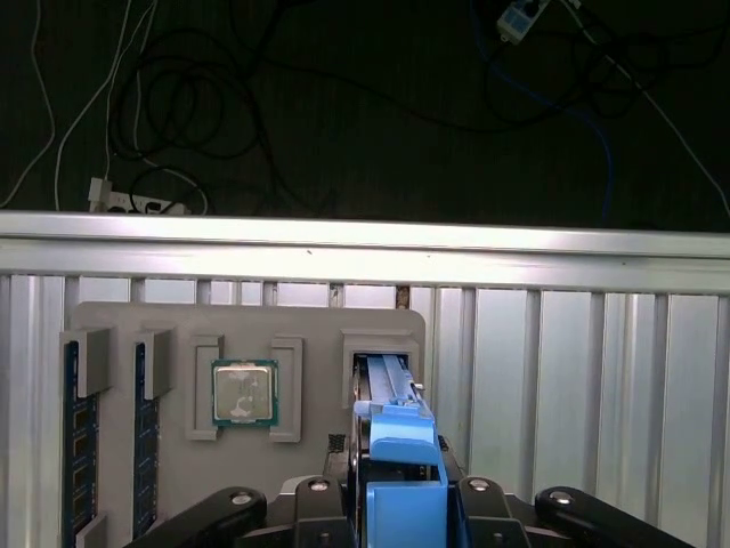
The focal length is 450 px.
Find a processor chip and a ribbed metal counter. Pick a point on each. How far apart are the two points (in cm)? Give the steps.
Processor chip: pixel (243, 392), depth: about 25.1 cm
Ribbed metal counter: pixel (570, 377), depth: about 27.5 cm
Offset across the image: about 19.4 cm
Depth offset = 27.5 - 25.1 = 2.4 cm
Straight-line distance = sqrt(offset across the image^2 + depth offset^2) = sqrt(19.4^2 + 2.4^2) = 19.5 cm
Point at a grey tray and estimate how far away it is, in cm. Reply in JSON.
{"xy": [309, 343], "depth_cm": 26.2}
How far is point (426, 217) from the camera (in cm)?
110.0
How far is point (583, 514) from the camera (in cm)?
10.3
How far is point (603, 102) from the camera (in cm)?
109.9
